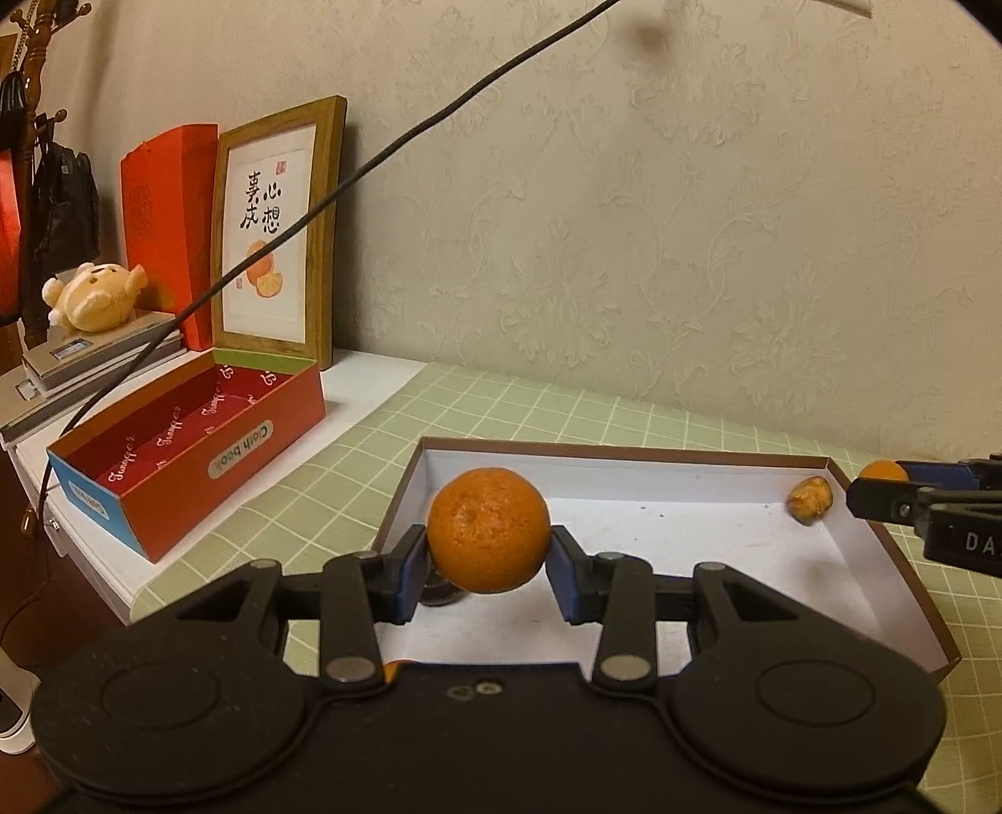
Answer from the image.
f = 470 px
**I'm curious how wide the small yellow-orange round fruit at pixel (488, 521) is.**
~3.8 cm

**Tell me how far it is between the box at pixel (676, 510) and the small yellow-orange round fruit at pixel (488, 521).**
~24.3 cm

